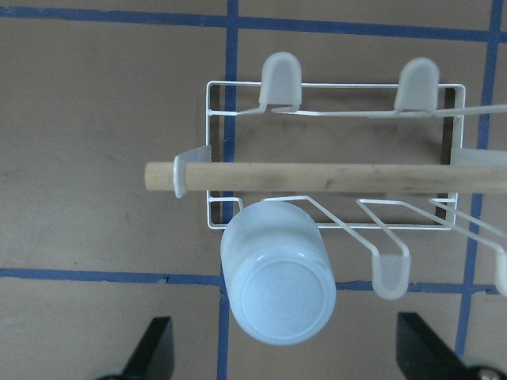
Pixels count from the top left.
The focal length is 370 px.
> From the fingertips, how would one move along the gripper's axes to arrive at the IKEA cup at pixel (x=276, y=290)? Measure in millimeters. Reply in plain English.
The arm brings its fingertips to the IKEA cup at pixel (x=276, y=290) by translating the gripper 1 millimetre left, 2 millimetres up and 31 millimetres forward.
